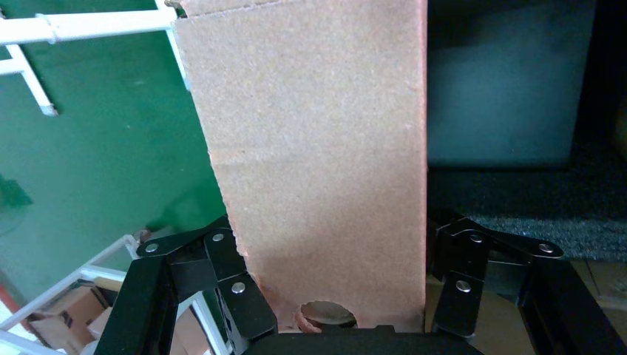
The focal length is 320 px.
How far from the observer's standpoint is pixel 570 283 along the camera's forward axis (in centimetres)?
9.2

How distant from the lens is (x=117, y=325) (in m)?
0.080

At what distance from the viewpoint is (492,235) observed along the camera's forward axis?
11.5 centimetres

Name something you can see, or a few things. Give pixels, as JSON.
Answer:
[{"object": "small box", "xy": [318, 148]}]

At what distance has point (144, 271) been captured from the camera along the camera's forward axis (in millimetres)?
99

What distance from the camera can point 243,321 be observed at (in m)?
0.081

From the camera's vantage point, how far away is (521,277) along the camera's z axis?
4.15 inches

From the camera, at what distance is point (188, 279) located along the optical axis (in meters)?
0.111
